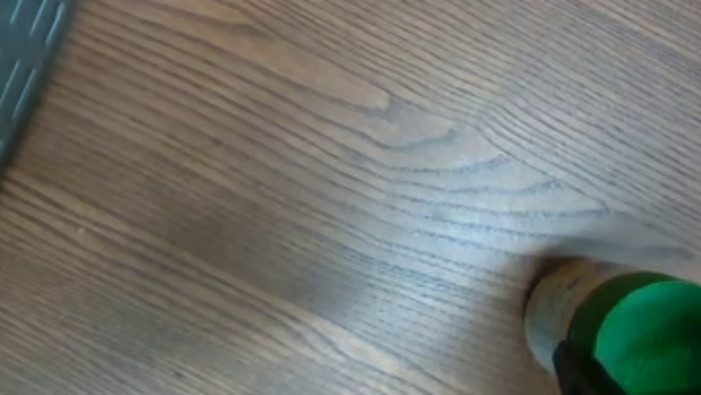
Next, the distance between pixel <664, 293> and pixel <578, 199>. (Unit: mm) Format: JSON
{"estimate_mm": 93}
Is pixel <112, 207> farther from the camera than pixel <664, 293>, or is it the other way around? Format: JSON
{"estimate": "pixel <112, 207>"}
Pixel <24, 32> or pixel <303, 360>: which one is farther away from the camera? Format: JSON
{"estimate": "pixel <303, 360>"}
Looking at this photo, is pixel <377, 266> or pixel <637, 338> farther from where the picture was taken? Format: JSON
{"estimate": "pixel <377, 266>"}
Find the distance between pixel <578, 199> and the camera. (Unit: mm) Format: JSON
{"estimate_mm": 351}
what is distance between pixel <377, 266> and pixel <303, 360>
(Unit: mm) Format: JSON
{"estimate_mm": 65}
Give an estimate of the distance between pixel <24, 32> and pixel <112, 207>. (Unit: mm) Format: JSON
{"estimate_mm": 101}
